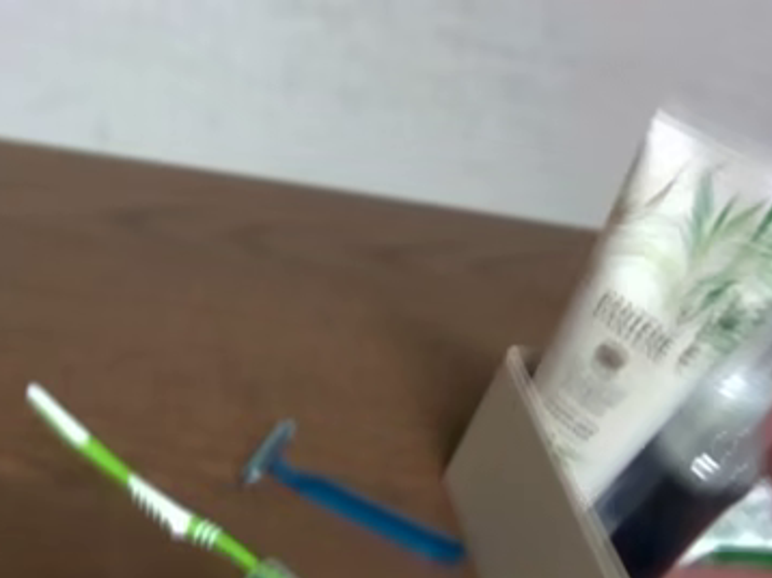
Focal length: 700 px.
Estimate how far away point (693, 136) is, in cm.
24.1
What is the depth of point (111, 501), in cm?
33.2
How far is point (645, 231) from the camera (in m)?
0.26
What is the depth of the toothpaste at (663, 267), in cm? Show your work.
Physical span: about 11.9 cm
Endpoints: (539, 396), (766, 160)
Span in the image = sqrt((766 - 539)^2 + (396 - 160)^2) = 327 px
Distance = focal length * physical span / span in the image = 700 * 11.9 / 327 = 25.5 cm
